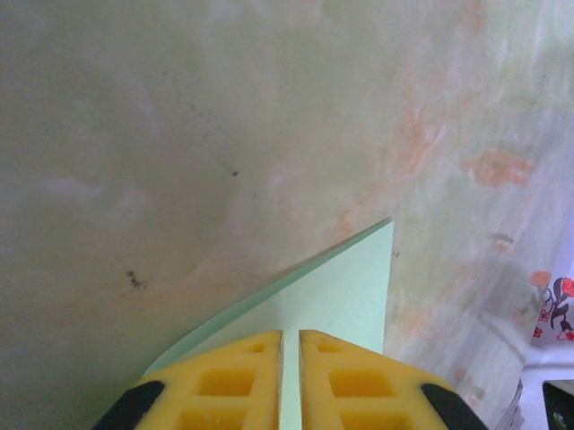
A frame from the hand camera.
the pale green paper at (335, 296) left or right of hand: Right
the pale green paper at (335, 296) depth along approach from the jaw tips: 2 cm
